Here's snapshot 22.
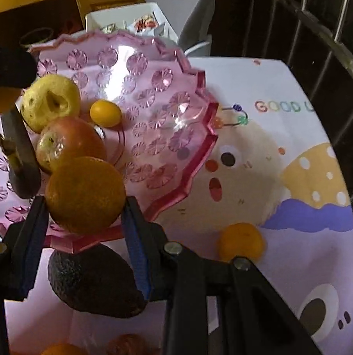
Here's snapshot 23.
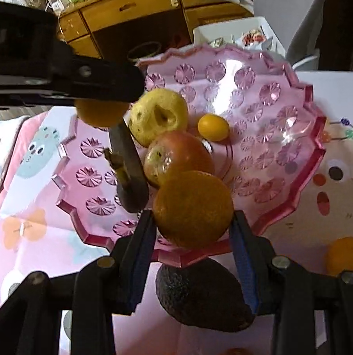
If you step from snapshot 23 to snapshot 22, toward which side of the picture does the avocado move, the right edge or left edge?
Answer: Left edge.
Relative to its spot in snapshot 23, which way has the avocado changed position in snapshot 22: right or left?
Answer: Left.
